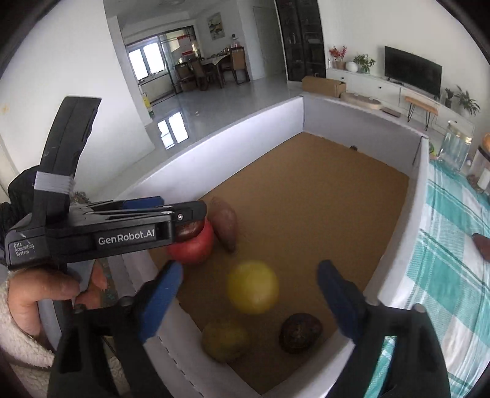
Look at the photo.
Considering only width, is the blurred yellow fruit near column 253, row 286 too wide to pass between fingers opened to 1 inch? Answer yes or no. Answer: yes
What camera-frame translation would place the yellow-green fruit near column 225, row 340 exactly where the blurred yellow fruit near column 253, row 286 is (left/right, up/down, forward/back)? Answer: right by 0.9 inches, up by 1.7 inches, forward by 0.9 inches
